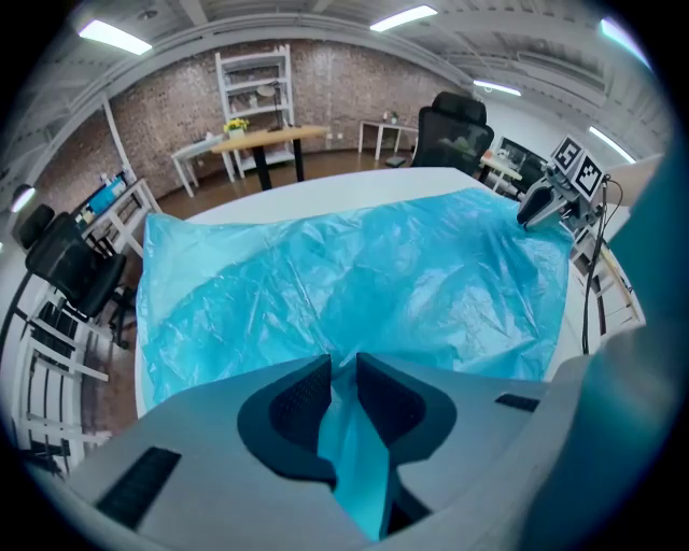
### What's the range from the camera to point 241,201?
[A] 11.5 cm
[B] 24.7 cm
[B] 24.7 cm

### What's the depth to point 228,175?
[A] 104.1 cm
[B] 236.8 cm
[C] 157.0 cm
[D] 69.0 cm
[B] 236.8 cm

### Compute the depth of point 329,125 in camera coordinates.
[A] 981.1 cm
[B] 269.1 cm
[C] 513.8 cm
[B] 269.1 cm

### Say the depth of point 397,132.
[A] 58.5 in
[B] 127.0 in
[B] 127.0 in

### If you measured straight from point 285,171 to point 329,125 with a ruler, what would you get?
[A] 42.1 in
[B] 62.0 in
[B] 62.0 in

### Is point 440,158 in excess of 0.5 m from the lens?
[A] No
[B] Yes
[B] Yes

